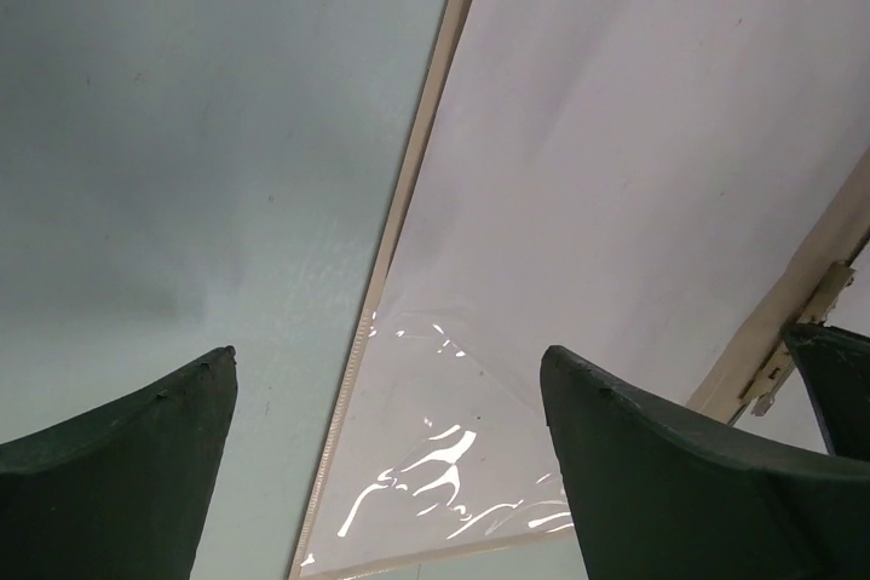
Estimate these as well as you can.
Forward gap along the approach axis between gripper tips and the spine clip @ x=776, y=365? 87 mm
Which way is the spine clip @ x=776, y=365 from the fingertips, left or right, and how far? right 237 mm
